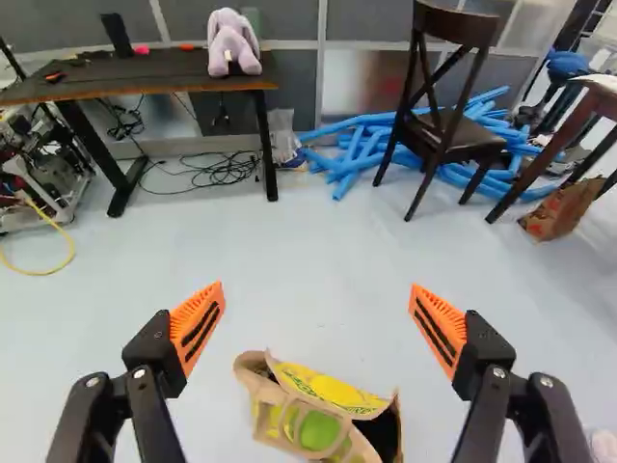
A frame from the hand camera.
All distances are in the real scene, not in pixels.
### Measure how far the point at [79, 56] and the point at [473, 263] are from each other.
around 2247mm

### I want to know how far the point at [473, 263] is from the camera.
around 1188mm

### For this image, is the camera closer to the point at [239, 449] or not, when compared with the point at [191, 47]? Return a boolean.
true

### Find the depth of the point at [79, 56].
around 1072mm

